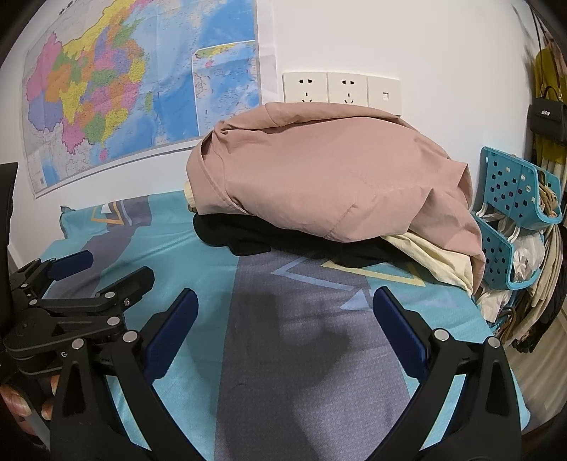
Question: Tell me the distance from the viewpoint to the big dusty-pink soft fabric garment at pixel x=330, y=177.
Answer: The camera is 0.244 m from the big dusty-pink soft fabric garment at pixel x=330, y=177.

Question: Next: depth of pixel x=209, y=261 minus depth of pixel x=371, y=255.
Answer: Looks like 0.048 m.

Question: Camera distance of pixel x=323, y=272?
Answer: Pixel x=323, y=272 sits about 0.305 m away.

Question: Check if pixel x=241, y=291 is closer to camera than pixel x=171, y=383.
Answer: no

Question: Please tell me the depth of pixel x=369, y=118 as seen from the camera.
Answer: Somewhere near 0.357 m.

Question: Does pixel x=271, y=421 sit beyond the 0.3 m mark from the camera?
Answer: no

